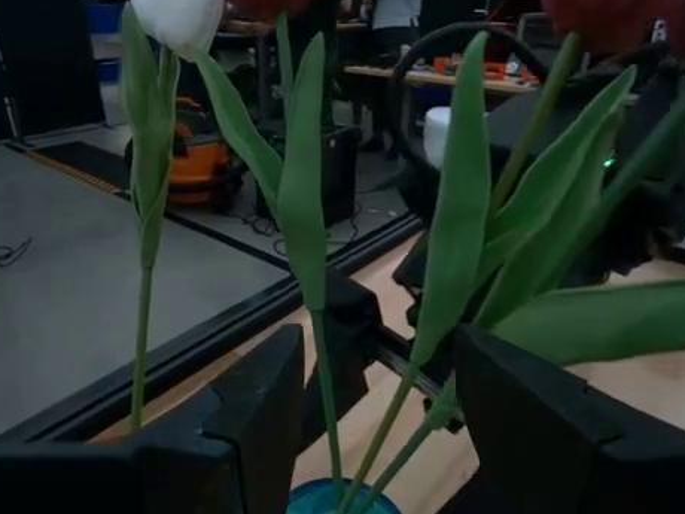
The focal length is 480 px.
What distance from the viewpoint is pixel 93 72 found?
13.438ft

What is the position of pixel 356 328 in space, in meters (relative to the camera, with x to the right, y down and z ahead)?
(0.007, 0.037, 0.251)

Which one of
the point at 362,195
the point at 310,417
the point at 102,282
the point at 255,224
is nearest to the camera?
the point at 310,417

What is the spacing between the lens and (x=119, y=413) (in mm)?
368

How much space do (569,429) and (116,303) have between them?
2124mm

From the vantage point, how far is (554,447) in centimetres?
6.6

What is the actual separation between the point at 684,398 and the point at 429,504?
254 millimetres

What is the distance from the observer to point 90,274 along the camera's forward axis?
7.062ft

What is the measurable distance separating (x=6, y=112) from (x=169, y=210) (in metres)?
2.132

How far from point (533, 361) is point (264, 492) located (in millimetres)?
50

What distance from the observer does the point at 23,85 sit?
378.8 cm

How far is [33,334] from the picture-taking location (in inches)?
69.42

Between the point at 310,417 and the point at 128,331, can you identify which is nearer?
the point at 310,417

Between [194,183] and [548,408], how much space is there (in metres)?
2.849

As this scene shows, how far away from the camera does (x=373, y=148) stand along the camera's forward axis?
12.320 ft

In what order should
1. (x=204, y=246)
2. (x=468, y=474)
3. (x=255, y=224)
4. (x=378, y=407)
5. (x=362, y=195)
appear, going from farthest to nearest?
(x=362, y=195)
(x=255, y=224)
(x=204, y=246)
(x=378, y=407)
(x=468, y=474)

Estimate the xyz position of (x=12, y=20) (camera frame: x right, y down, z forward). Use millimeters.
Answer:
(-2496, -1792, 3625)

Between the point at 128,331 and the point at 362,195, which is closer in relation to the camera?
the point at 128,331

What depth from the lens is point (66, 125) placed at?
13.364 ft

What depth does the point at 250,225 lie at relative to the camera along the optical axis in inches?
104.52

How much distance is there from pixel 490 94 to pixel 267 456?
280.1 centimetres

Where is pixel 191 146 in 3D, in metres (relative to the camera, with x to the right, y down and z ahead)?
(-0.844, -0.615, 2.692)

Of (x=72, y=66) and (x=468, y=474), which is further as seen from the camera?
(x=72, y=66)
